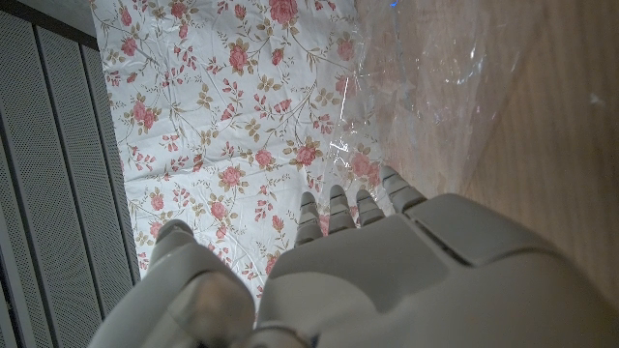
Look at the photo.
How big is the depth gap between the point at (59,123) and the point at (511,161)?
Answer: The point at (59,123) is farther by 1009 mm.
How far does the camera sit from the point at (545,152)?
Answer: 112 mm.
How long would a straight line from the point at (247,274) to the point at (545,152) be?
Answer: 685 mm or so.
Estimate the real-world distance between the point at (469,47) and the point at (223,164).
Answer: Close to 639 mm.
